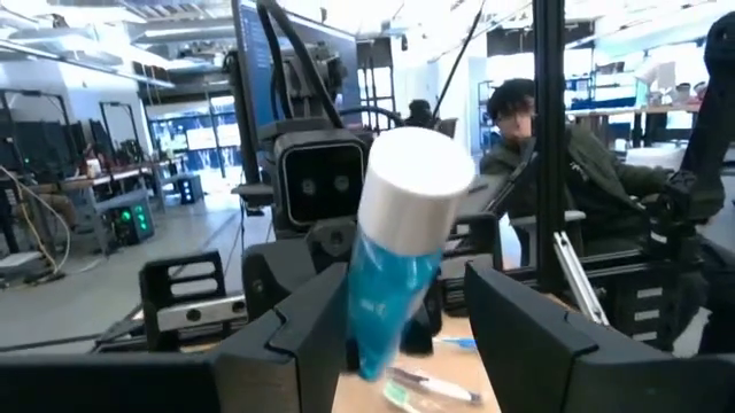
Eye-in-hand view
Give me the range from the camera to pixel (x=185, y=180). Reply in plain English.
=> 513 centimeters from the camera.
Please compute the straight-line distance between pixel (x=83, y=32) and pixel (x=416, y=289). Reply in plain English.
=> Straight line: 577 centimeters.
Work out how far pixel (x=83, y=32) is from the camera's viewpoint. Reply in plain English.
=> 429 centimeters or so.
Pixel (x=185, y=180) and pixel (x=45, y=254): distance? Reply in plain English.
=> roughly 196 centimeters
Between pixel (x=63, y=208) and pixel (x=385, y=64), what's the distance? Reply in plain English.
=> It's about 404 centimeters.
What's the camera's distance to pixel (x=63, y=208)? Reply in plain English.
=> 360 centimeters or so.
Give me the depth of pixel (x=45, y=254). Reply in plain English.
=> Maybe 341 centimeters.
